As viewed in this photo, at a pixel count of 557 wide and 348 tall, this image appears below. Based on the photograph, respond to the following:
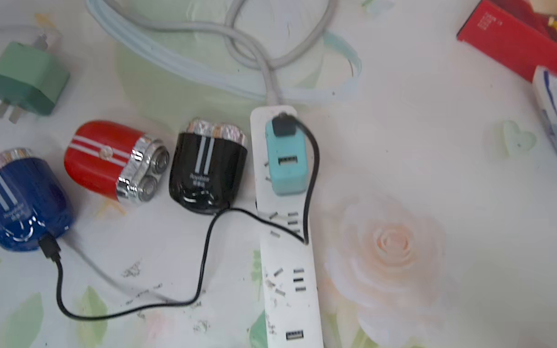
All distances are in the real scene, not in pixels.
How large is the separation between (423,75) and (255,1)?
18.6cm

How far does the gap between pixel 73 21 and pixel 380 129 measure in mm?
313

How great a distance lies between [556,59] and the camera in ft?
0.885

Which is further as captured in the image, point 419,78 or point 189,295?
point 419,78

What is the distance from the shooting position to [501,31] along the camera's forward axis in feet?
0.939

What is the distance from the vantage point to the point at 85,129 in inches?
10.65

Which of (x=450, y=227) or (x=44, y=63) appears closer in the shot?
(x=450, y=227)

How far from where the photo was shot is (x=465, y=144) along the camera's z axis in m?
0.286

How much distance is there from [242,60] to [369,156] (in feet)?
0.492

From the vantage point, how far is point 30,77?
286 millimetres

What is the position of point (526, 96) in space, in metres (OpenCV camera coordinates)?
(0.251, -0.072, 0.300)

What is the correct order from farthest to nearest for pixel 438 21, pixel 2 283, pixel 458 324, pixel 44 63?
1. pixel 438 21
2. pixel 44 63
3. pixel 2 283
4. pixel 458 324

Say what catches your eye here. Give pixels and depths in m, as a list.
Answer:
- long white power strip (293, 297): 0.223 m

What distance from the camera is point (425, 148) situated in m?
0.286

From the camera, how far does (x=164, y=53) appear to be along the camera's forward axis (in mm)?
323

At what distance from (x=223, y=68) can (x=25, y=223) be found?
0.199m

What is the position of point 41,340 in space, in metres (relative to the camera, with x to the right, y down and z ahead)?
(-0.182, 0.121, 0.242)

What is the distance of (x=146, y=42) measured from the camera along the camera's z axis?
0.328 metres
